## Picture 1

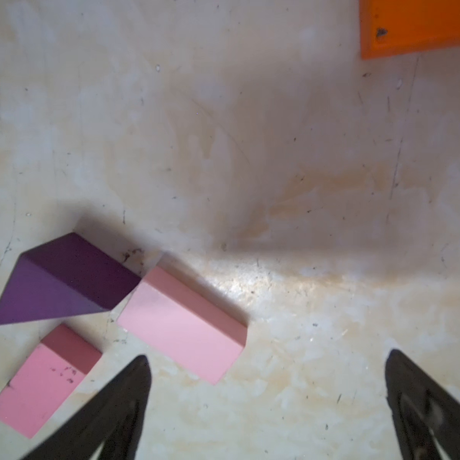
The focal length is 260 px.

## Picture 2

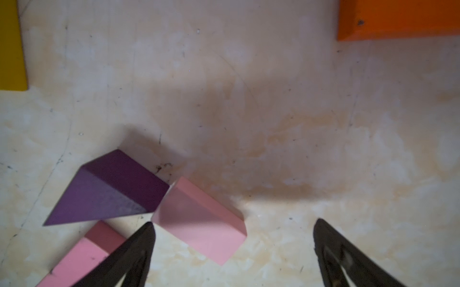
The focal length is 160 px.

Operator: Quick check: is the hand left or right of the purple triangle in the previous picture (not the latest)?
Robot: right
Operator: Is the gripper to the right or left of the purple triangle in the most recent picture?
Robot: right
